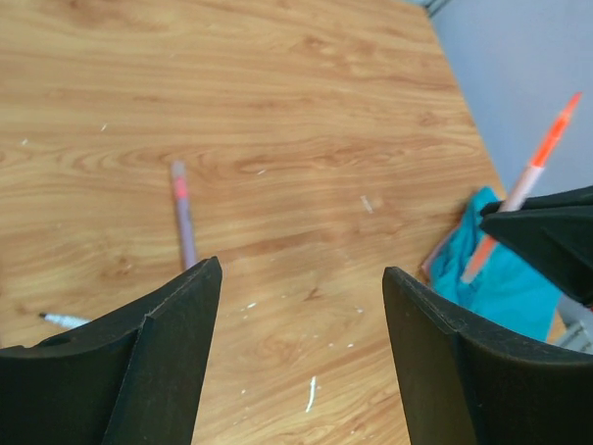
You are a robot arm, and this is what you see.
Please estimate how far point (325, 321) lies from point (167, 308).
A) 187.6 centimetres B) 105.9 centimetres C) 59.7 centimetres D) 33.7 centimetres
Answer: D) 33.7 centimetres
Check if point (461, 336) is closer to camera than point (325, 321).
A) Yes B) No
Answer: A) Yes
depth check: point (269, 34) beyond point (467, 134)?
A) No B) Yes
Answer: A) No
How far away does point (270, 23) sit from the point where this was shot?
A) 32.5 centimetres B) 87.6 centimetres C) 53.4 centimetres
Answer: C) 53.4 centimetres
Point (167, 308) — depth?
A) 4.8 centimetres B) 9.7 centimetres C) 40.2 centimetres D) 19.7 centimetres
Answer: B) 9.7 centimetres
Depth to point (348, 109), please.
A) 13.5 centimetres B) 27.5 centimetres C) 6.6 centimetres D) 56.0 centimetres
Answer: D) 56.0 centimetres
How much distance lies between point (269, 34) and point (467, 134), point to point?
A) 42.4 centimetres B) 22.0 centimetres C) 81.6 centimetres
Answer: A) 42.4 centimetres
